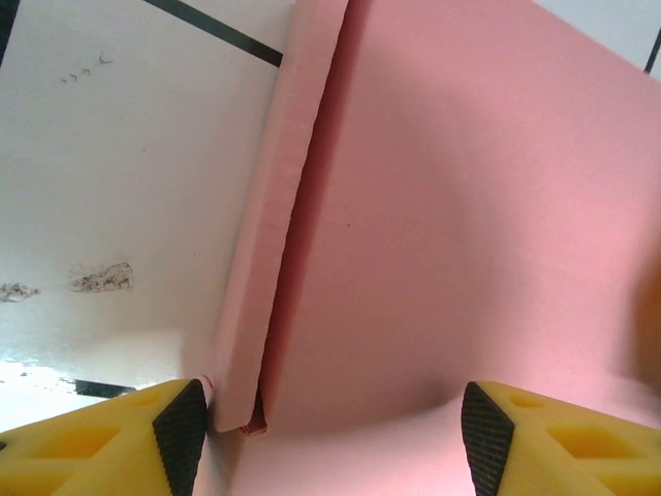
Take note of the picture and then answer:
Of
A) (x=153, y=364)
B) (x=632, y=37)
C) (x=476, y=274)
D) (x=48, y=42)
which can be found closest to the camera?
(x=48, y=42)

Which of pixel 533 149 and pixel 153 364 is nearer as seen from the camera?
pixel 153 364

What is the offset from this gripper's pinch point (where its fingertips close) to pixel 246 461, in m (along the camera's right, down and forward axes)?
(-0.023, 0.022, 0.015)

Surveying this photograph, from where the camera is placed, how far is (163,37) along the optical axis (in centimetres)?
10.0

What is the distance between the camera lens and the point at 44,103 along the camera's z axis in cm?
9.4

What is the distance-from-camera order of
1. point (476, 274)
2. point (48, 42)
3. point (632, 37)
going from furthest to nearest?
point (632, 37)
point (476, 274)
point (48, 42)

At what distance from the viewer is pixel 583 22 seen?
148 mm

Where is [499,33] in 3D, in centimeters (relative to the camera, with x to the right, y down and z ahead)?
(5.6, -7.0, 13.2)

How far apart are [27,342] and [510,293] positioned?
0.476 feet

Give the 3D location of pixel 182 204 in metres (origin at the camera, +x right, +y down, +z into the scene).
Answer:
(-0.039, -0.012, 0.109)

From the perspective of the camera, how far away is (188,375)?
0.117 meters

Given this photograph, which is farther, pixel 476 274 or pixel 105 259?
pixel 476 274

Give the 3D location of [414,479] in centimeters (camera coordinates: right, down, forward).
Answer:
(2.9, 7.6, 13.4)

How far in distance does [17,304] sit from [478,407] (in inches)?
4.33

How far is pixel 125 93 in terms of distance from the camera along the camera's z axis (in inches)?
3.91

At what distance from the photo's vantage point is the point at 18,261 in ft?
0.319

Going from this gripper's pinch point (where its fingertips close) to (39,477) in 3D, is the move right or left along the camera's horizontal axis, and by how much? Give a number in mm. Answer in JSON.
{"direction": "left", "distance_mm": 43}

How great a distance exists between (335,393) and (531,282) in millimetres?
82

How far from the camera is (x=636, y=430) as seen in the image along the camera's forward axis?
0.067m

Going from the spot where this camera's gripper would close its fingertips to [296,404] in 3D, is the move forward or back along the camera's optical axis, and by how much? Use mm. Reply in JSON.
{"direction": "forward", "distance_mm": 21}

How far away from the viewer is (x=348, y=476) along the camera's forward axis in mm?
124

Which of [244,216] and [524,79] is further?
[524,79]

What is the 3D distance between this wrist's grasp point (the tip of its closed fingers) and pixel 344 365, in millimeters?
27

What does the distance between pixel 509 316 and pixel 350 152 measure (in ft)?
0.270

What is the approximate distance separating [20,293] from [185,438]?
0.056 meters

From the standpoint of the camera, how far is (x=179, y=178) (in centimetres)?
10.7
